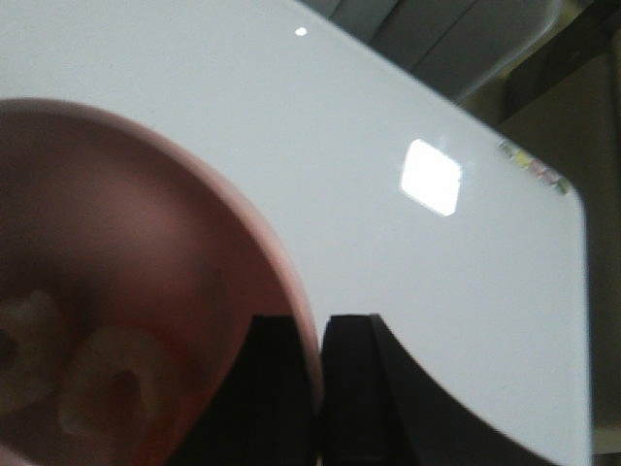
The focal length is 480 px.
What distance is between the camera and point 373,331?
0.10m

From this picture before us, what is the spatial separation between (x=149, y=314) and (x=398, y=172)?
1.574 ft

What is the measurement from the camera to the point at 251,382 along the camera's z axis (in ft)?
0.28

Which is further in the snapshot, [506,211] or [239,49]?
[506,211]

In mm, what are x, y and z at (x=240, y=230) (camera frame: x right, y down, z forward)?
(-22, 3, 156)

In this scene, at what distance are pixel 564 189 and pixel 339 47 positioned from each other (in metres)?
0.44

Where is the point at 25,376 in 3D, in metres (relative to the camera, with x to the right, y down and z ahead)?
(-0.091, 0.050, 0.156)

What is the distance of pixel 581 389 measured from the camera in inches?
23.93

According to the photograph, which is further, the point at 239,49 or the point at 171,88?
the point at 239,49

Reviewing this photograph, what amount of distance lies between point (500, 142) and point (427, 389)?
74.1 cm

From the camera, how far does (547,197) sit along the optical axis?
756 millimetres

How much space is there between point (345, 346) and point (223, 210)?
71mm

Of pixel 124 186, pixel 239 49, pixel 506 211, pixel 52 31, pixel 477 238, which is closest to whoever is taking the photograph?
pixel 124 186

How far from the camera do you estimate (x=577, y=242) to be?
74.7cm

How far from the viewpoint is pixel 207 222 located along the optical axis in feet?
0.52

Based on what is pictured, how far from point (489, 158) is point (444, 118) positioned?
0.09 m

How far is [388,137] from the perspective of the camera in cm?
62.4

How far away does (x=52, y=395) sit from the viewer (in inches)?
6.28

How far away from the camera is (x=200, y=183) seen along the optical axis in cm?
15.1

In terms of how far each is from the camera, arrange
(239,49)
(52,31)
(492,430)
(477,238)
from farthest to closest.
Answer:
(477,238)
(239,49)
(52,31)
(492,430)

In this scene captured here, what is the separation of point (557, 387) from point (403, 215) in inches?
11.14

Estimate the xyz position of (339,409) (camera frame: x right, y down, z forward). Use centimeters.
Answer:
(0.5, 3.2, 8.3)
